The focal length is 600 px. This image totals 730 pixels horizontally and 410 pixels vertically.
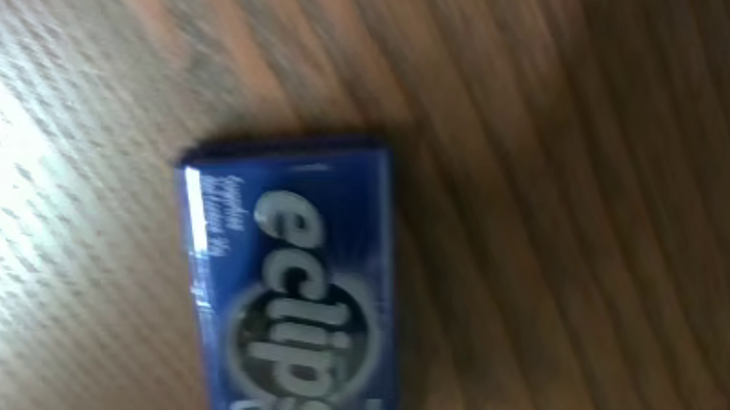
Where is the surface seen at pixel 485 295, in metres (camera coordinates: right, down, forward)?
(0.029, 0.022, 0.143)

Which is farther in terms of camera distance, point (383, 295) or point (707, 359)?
point (707, 359)

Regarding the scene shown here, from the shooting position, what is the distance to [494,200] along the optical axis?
0.448 ft

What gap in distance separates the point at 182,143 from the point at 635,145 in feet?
0.328

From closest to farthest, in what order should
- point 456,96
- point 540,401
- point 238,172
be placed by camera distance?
point 238,172 → point 456,96 → point 540,401

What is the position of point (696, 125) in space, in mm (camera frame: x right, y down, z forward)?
(75, -18, 139)

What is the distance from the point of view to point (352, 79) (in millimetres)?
124

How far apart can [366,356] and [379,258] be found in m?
0.021

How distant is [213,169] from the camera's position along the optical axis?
104 mm

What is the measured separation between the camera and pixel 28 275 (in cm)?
12.5

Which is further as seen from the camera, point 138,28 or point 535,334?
point 535,334

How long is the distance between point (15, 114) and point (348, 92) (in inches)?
2.63

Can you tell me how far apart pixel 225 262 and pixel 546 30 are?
0.081m

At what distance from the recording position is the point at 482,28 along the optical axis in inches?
4.94

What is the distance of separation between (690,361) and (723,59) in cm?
7.7

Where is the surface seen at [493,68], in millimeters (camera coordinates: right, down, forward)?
(27, -28, 128)

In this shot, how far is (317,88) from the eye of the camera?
124mm

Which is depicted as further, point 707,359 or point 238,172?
point 707,359

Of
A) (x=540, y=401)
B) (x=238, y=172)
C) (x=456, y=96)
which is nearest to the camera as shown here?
(x=238, y=172)

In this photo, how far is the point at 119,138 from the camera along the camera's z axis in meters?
0.120

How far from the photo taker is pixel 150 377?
5.37 inches

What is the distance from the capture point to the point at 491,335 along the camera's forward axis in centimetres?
14.6

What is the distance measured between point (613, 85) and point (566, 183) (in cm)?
2.3
